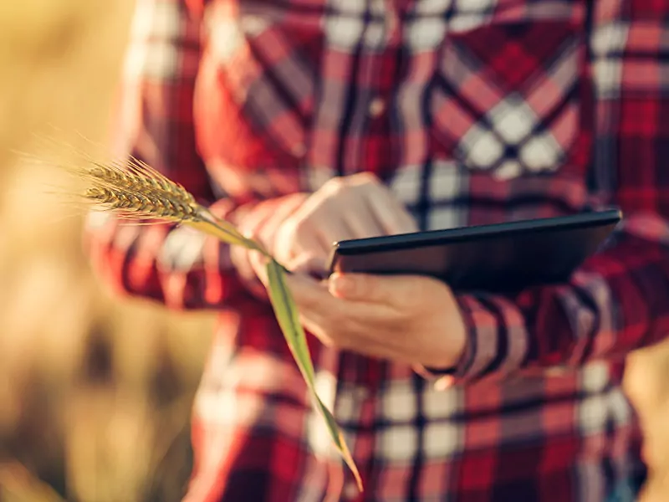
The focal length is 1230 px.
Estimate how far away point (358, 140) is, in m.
1.115
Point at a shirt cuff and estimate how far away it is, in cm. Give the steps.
Position in the image: (486, 342)
Opposite edges: (442, 388), (515, 305)
Size in the image = √((515 − 442)² + (388 − 305)²) = 111 px
Actual size ≈ 9.2 cm
Distance = focal length × actual size ÷ size in the image = 1230 × 9.2 ÷ 111 = 101.9 cm
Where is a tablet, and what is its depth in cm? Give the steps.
Position in the image: (486, 252)
Opposite edges: (330, 264), (604, 242)
Size in the image = √((604 − 330)² + (264 − 242)²) = 275 px
Actual size ≈ 20.8 cm
Distance = focal length × actual size ÷ size in the image = 1230 × 20.8 ÷ 275 = 93.0 cm
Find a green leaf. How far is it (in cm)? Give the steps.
Position in the image: (302, 353)
Opposite edges: (268, 263), (360, 490)
Size in the image = √((360 − 268)² + (490 − 263)²) = 245 px
Actual size ≈ 17.4 cm
Distance = focal length × actual size ÷ size in the image = 1230 × 17.4 ÷ 245 = 87.4 cm
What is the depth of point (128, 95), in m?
1.217
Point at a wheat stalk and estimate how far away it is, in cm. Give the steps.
Position in the image: (183, 208)
Opposite edges: (93, 161), (361, 489)
Size in the image = √((361 − 93)² + (489 − 161)²) = 424 px
Actual size ≈ 29.1 cm
Distance = focal length × actual size ÷ size in the image = 1230 × 29.1 ÷ 424 = 84.4 cm
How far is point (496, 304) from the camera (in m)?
1.037
